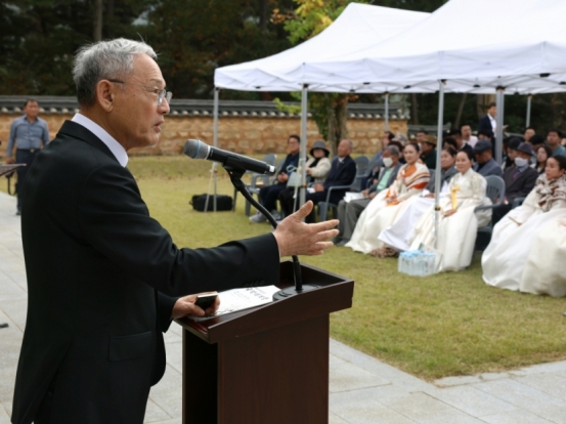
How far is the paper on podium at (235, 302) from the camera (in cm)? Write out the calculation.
Opposite edges: (190, 317), (273, 294)
Actual size across the line of sight ≈ 27.0 cm
Apparent size = sqrt((273 - 190)^2 + (317 - 294)^2) = 86 px
Focal length ≈ 790 px
Distance from the camera = focal length * actual size / apparent size = 790 * 27.0 / 86 = 248.0 cm
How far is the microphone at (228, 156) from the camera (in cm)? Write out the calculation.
Opposite edges: (184, 146), (274, 168)
Actual size across the line of sight ≈ 26.9 cm
Apparent size = sqrt((274 - 184)^2 + (168 - 146)^2) = 93 px
Distance from the camera = focal length * actual size / apparent size = 790 * 26.9 / 93 = 228.5 cm
